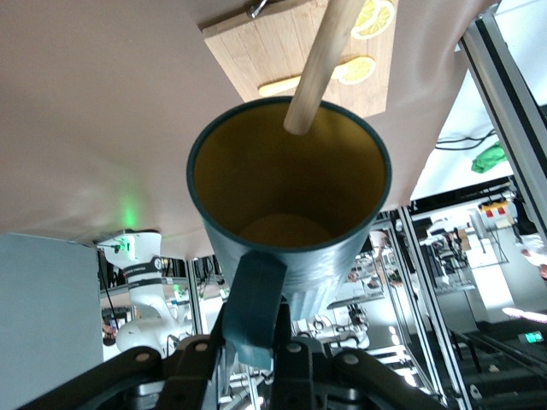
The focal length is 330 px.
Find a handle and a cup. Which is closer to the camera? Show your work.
Handle: pixel (321, 61), depth ≈ 12.0 cm
Cup: pixel (289, 204), depth ≈ 21.3 cm
Compare the depths: 12.0 < 21.3
Closer to the camera: handle
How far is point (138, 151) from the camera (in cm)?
63.8
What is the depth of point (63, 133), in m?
0.53
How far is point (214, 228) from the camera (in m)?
0.12
